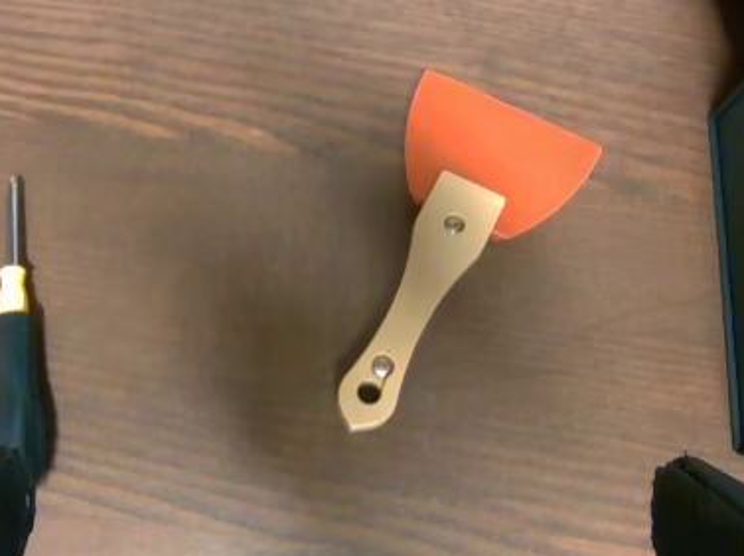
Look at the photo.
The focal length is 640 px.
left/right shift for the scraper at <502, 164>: Right by 7.8 cm
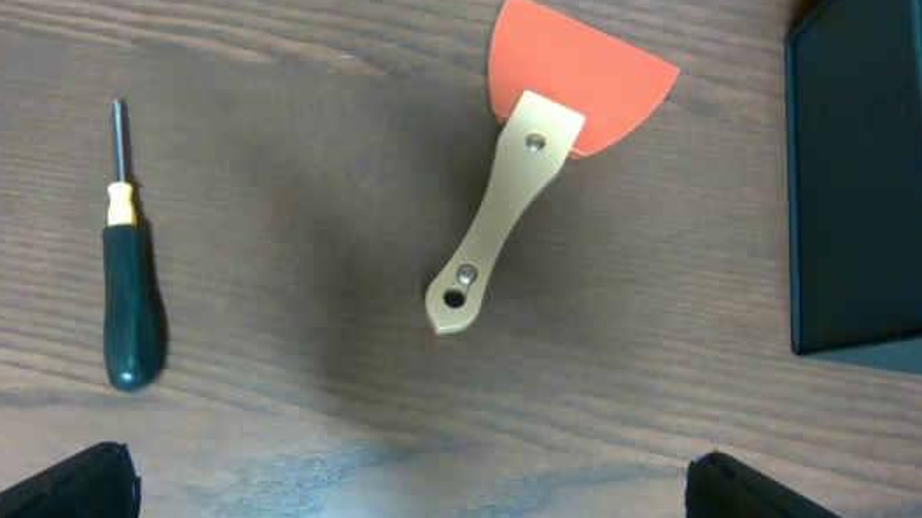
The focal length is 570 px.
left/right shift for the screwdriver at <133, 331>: Left by 12.4 cm
